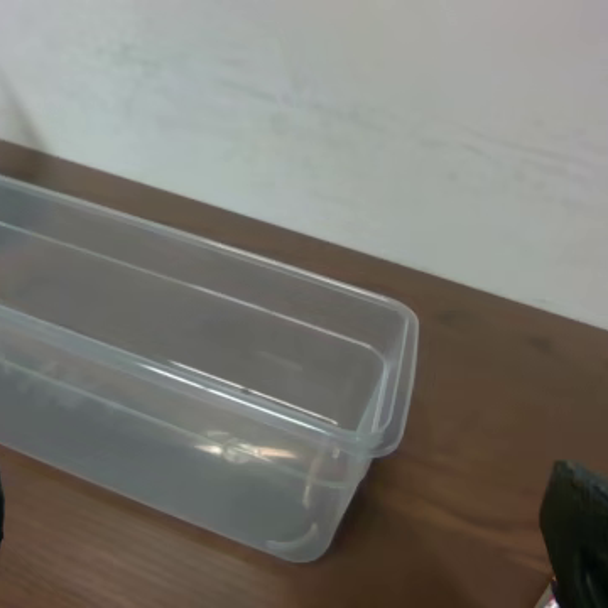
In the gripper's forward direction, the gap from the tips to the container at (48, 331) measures 14.4 centimeters.
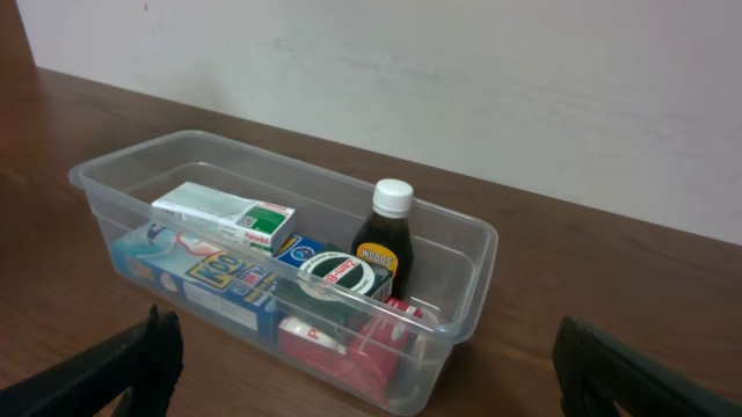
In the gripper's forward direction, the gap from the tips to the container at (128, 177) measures 24.1 centimeters.
